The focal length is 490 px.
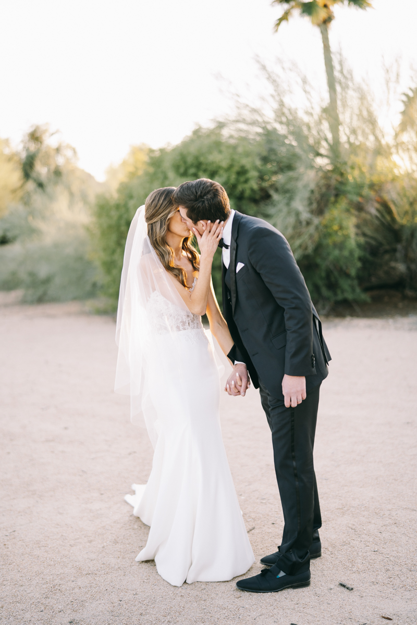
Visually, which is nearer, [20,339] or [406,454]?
[406,454]

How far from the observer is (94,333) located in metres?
12.4

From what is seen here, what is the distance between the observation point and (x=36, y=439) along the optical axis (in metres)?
5.12

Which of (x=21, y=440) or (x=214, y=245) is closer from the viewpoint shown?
(x=214, y=245)

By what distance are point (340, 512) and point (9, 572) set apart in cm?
213

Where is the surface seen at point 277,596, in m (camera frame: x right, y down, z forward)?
(0.35, 1.47, 2.55)

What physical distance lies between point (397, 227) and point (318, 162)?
111 inches

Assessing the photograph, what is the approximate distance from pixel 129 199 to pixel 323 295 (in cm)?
590

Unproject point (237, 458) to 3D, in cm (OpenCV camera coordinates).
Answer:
(26, 131, 445)

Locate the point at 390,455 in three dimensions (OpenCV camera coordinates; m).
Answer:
(1.58, 1.25, 4.30)

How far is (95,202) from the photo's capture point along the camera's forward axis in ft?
48.1

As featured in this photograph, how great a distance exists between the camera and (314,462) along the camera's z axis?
14.0ft

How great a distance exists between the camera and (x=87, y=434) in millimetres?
5254

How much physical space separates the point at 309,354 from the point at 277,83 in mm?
11681

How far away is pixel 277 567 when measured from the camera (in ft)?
8.63

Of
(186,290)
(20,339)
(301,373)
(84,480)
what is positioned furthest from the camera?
(20,339)

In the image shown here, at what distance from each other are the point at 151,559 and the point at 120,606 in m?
0.47

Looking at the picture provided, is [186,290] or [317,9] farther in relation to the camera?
[317,9]

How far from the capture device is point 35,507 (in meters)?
3.65

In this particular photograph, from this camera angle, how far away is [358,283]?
1444 cm

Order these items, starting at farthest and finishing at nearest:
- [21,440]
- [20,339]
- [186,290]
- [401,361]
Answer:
[20,339] → [401,361] → [21,440] → [186,290]

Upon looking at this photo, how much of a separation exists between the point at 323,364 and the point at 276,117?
36.8ft

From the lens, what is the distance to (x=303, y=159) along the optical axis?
12.1 metres
